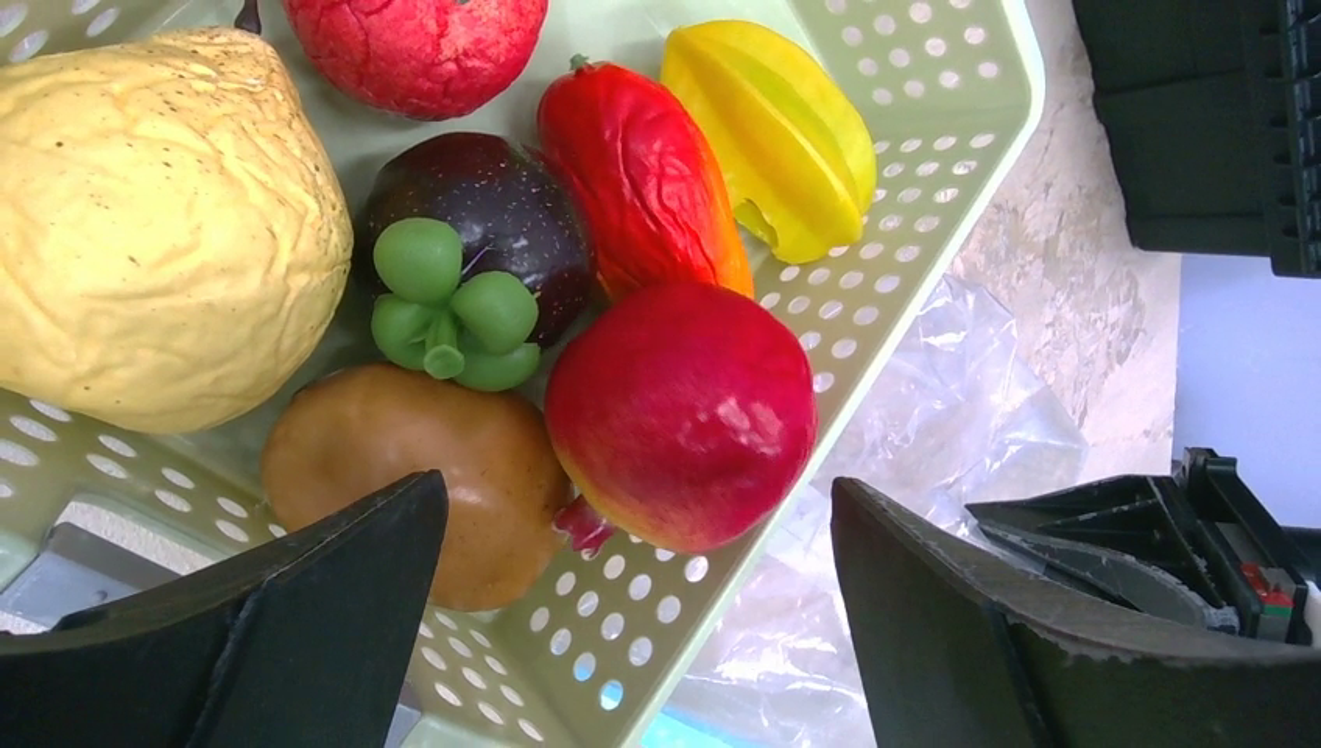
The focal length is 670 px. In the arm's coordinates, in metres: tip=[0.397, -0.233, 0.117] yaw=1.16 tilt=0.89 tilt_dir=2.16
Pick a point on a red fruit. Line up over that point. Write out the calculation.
Red fruit: at (681, 401)
Going straight down, the gripper lands at: (569, 456)
Offset right in the image ≈ 0.019 m
Offset up in the image ≈ 0.017 m
Image right, in the arm's axes = (cos(yaw), sin(yaw)) = (cos(1.16), sin(1.16)) = (0.399, 0.917)
Image up, in the arm's axes = (-sin(yaw), cos(yaw)) = (-0.917, 0.399)
Move = offset right · image right + offset up · image up = 0.019 · (0.399, 0.917) + 0.017 · (-0.917, 0.399) = (-0.008, 0.024) m
New position = tip + move = (0.397, -0.233) + (-0.008, 0.024) = (0.389, -0.209) m
Length of the move = √((-0.008)² + 0.024²) = 0.025 m
Lined up to begin with (within 0.02 m)? 0.025 ≥ 0.02, so no
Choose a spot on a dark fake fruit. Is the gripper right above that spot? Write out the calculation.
Dark fake fruit: at (464, 179)
Going straight down, the gripper lands at: (569, 456)
Offset right in the image ≈ -0.024 m
Offset up in the image ≈ 0.069 m
Image right, in the arm's axes = (cos(yaw), sin(yaw)) = (cos(1.16), sin(1.16)) = (0.399, 0.917)
Image up, in the arm's axes = (-sin(yaw), cos(yaw)) = (-0.917, 0.399)
Move = offset right · image right + offset up · image up = -0.024 · (0.399, 0.917) + 0.069 · (-0.917, 0.399) = (-0.073, 0.006) m
New position = tip + move = (0.397, -0.233) + (-0.073, 0.006) = (0.324, -0.227) m
Length of the move = √((-0.073)² + 0.006²) = 0.073 m
Lined up (within 0.02 m)? 0.073 ≥ 0.02, so no
